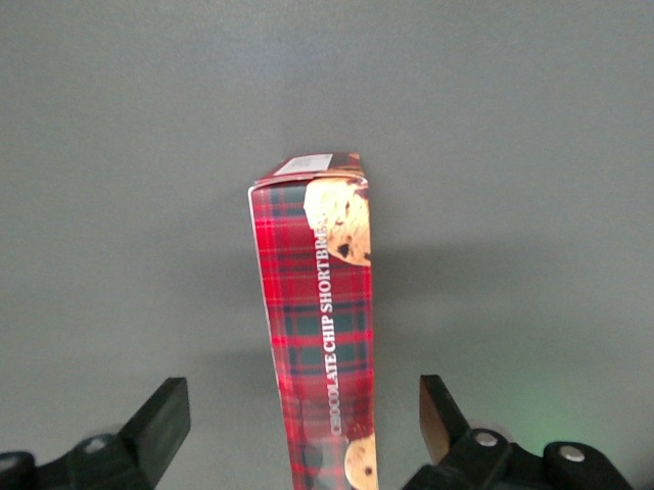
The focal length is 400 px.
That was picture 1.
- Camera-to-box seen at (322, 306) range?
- about 0.153 m
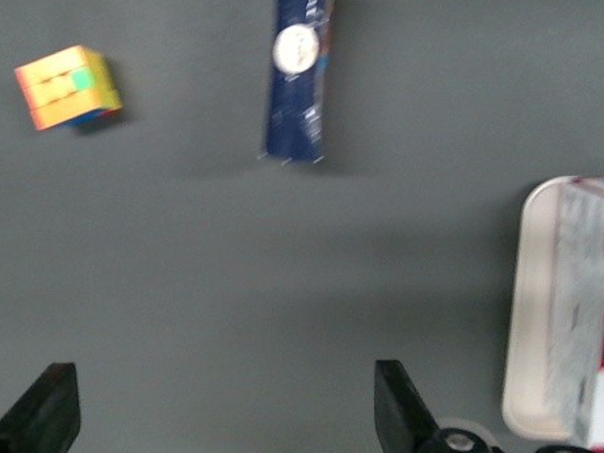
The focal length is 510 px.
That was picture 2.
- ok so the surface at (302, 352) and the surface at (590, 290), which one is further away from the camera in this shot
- the surface at (302, 352)
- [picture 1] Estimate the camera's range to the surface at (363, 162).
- about 0.218 m
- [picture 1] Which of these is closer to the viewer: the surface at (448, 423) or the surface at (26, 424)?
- the surface at (448, 423)
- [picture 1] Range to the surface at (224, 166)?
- about 0.219 m
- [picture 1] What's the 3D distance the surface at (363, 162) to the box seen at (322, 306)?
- about 0.098 m
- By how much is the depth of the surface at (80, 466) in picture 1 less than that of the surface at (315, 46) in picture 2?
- 0.280 m
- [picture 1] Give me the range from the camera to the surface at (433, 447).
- about 0.126 m
